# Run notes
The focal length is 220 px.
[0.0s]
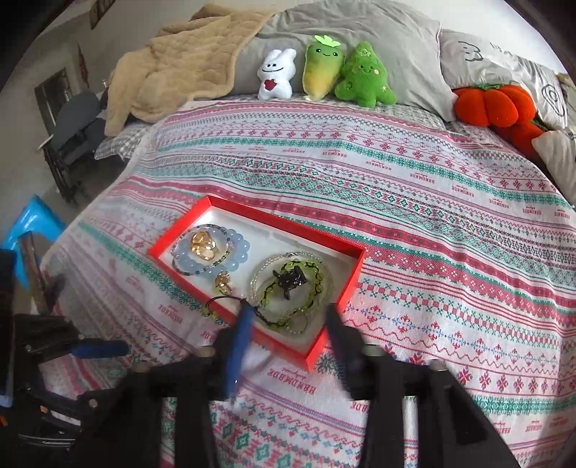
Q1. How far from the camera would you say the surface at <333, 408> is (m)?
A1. Close to 0.137 m.

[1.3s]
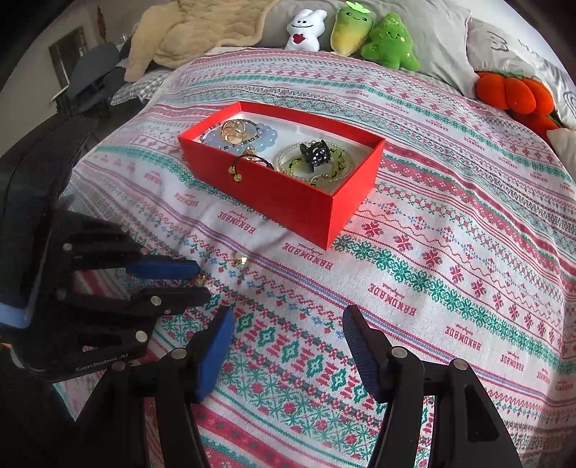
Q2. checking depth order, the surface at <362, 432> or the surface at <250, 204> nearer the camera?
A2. That's the surface at <362, 432>.

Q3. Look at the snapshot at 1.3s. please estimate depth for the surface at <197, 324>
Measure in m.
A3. Around 0.145 m.

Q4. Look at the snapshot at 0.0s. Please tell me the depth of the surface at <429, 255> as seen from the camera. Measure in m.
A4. It's about 0.201 m away.

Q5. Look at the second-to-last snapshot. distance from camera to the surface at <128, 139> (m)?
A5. Depth: 0.691 m.

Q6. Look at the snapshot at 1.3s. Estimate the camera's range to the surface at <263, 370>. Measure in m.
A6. The surface at <263, 370> sits about 0.124 m away.

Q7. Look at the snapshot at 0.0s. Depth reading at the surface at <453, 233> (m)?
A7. The camera is 0.218 m from the surface at <453, 233>.

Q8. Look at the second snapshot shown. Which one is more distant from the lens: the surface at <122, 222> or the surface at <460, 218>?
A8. the surface at <122, 222>

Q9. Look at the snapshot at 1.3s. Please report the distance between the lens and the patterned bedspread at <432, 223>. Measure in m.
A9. Its depth is about 0.172 m.

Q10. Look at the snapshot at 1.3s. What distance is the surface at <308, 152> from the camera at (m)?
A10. Roughly 0.162 m.

